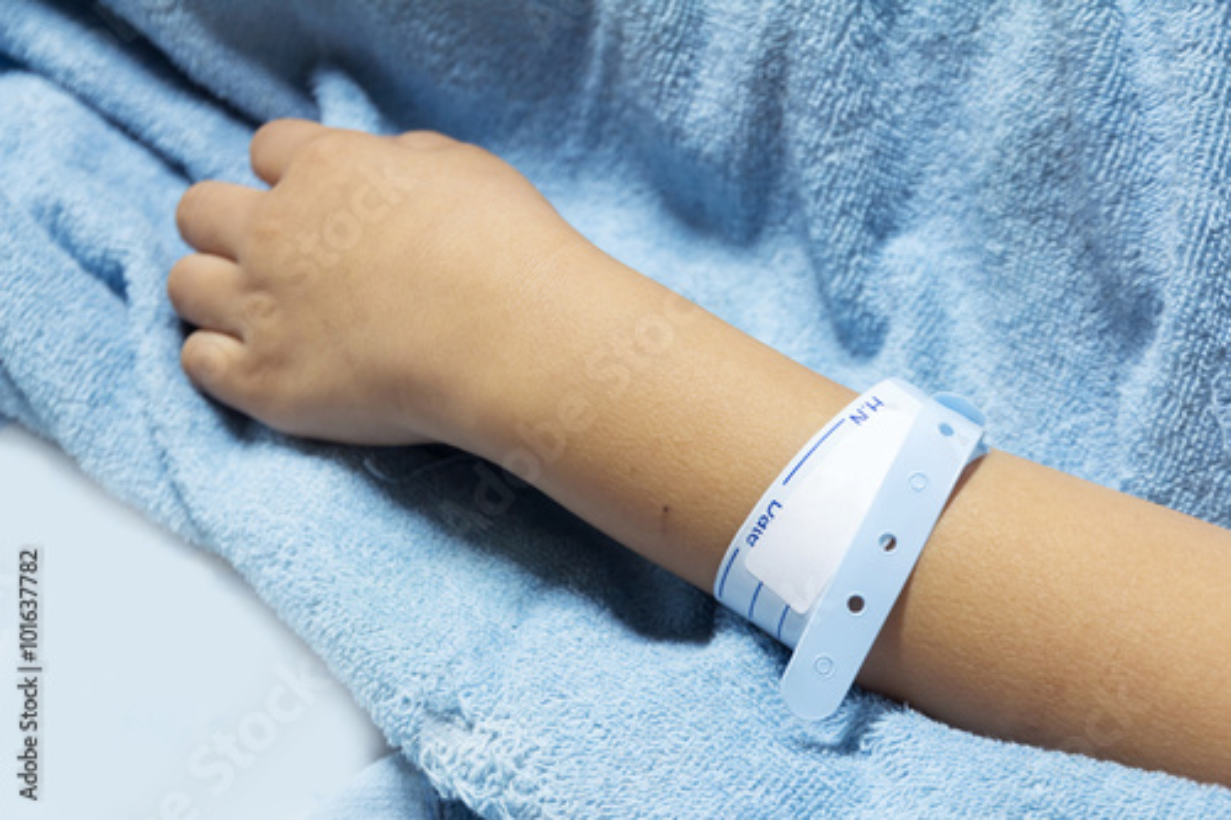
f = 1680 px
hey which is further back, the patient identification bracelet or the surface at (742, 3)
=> the surface at (742, 3)
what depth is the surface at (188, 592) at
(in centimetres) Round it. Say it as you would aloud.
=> thirty-three centimetres
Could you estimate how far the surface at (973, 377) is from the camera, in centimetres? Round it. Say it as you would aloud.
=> thirty-three centimetres
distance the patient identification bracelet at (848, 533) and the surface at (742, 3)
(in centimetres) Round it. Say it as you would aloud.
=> twelve centimetres
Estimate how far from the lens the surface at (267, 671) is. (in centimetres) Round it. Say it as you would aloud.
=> thirty-two centimetres
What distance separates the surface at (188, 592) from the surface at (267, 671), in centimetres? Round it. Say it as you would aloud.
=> two centimetres
